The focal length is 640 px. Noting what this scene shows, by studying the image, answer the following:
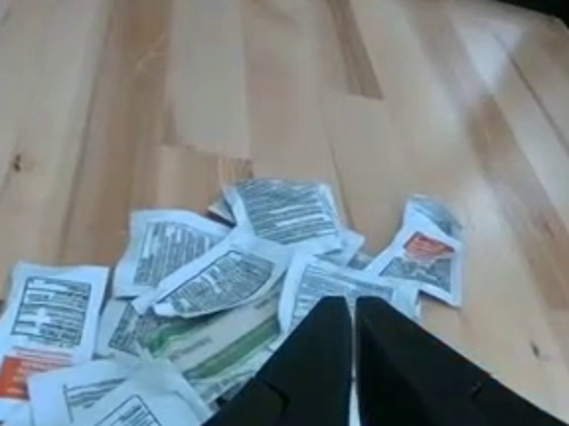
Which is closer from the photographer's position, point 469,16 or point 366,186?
point 366,186

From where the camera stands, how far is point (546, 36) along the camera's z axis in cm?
55.7

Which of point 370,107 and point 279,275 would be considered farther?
point 370,107

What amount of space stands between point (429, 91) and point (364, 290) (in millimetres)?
214

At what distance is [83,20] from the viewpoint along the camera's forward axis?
0.361 m

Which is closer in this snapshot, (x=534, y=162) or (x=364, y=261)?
(x=364, y=261)

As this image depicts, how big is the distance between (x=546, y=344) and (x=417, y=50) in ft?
0.827

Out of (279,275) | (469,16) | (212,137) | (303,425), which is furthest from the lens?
(469,16)

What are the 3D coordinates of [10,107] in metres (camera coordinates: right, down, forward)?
(-0.124, -0.048, 0.292)

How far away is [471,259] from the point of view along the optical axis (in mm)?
307

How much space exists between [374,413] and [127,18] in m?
0.337

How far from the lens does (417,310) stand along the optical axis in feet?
0.852

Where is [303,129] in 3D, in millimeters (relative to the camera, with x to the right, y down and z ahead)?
(10, -45, 345)

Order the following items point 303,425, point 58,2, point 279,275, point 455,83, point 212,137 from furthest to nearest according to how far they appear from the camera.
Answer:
point 455,83
point 58,2
point 212,137
point 279,275
point 303,425

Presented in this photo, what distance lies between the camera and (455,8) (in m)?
0.540

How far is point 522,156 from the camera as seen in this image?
1.284ft

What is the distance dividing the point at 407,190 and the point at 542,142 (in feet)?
0.447

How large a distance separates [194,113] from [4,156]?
96mm

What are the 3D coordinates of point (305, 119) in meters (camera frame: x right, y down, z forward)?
(0.012, -0.052, 0.354)

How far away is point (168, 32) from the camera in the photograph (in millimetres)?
379

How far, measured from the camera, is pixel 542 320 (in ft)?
0.949

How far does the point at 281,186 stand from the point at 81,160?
3.45 inches

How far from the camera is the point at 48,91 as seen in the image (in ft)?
1.008
